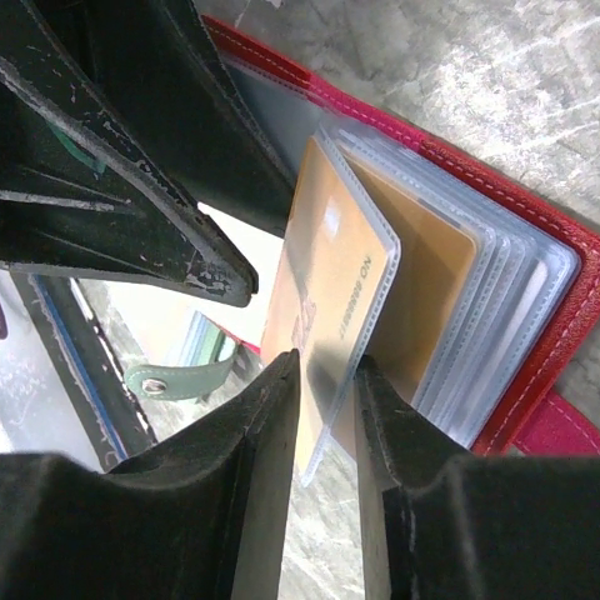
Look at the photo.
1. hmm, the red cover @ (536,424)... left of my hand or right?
right
